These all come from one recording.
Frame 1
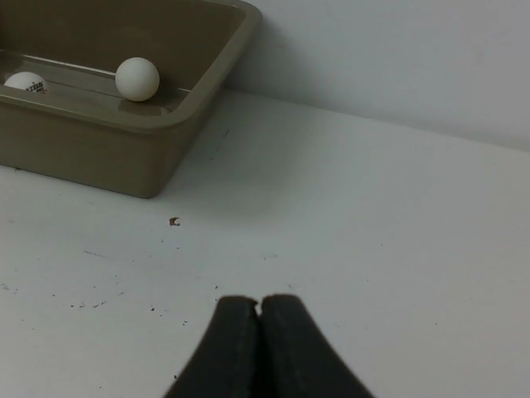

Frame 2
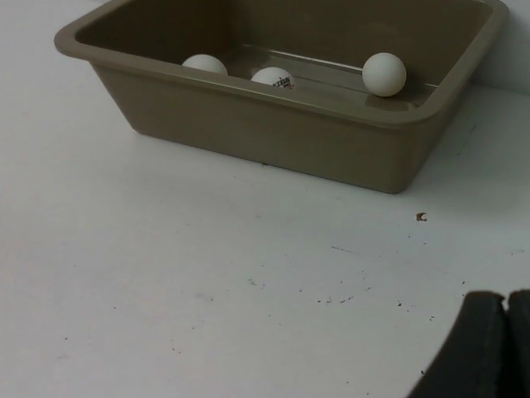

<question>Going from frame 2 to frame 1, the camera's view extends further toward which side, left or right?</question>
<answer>right</answer>
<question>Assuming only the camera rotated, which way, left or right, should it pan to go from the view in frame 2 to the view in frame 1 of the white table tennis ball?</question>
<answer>right</answer>
